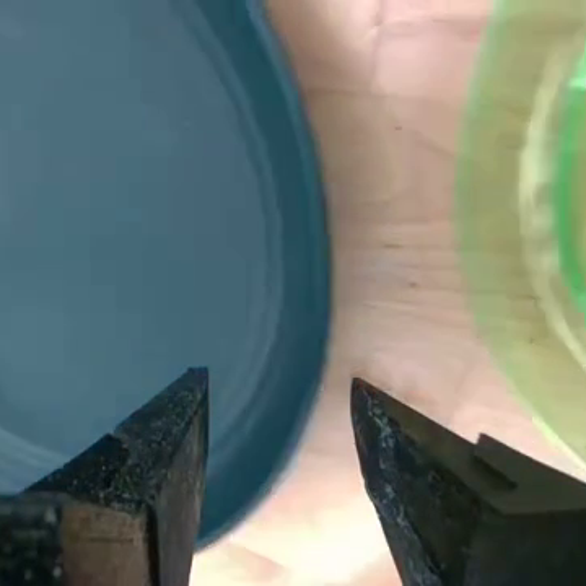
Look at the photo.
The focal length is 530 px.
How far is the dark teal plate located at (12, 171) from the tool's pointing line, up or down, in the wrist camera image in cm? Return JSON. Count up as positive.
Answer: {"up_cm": 3.6}
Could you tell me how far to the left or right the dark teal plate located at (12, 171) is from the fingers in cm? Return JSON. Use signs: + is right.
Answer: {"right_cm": -7.0}
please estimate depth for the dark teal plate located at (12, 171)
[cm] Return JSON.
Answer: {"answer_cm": 14.9}
